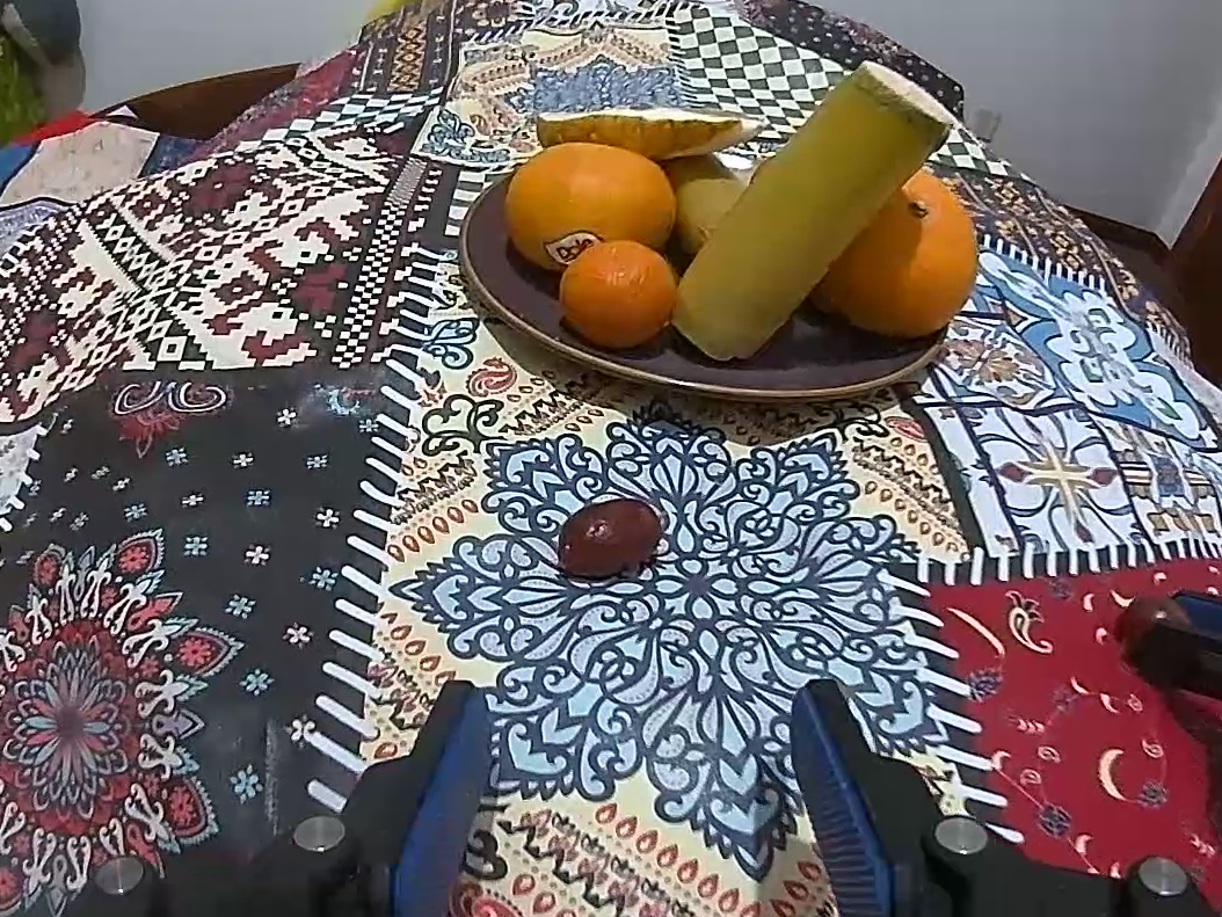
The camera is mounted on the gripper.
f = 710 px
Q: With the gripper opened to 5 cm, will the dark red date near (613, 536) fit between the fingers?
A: Yes
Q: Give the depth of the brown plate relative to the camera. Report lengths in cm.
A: Approx. 24.5 cm
